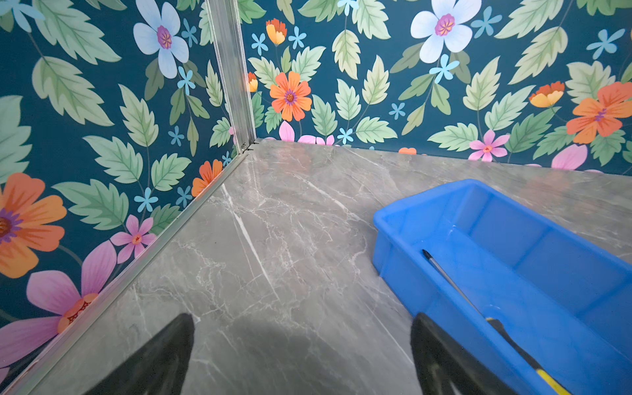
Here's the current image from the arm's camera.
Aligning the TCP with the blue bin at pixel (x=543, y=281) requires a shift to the right.
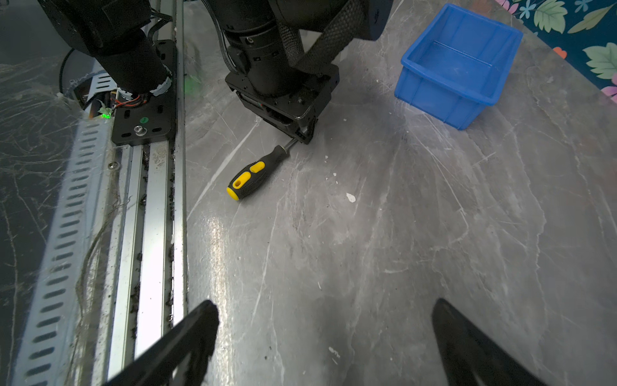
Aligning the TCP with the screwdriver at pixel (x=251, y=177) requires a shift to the left.
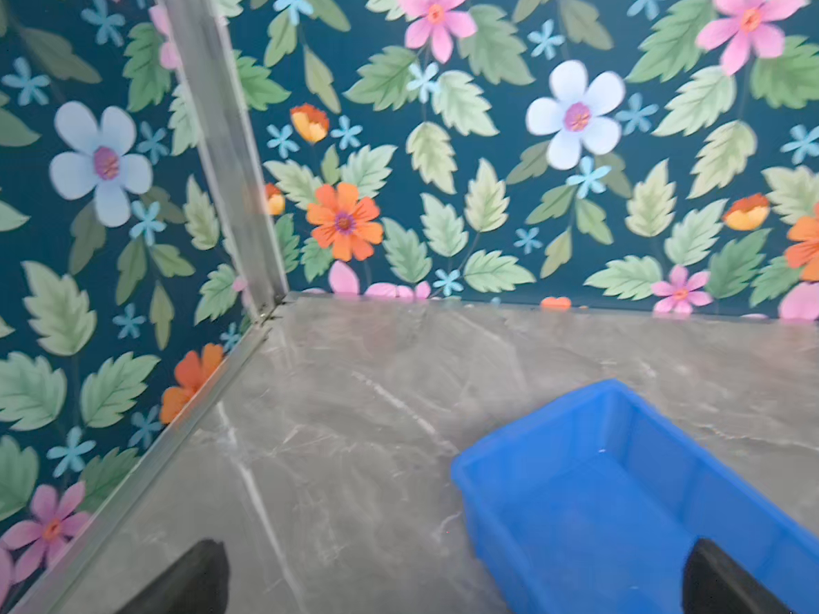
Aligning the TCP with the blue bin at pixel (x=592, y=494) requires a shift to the right.
